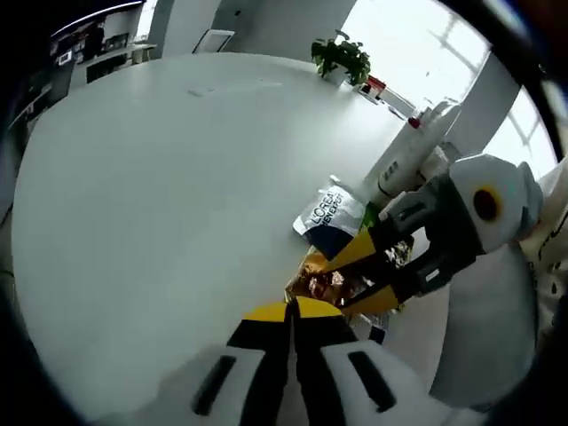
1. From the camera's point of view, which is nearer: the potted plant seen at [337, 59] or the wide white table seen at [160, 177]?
The wide white table.
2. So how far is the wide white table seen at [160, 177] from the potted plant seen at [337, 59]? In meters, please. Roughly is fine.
1.01 meters.
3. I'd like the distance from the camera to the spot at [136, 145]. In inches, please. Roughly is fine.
7 inches.
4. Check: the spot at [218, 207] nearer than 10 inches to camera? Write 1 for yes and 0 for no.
1
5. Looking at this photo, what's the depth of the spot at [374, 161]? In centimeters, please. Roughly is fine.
34 centimeters.
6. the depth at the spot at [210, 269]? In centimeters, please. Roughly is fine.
13 centimeters.
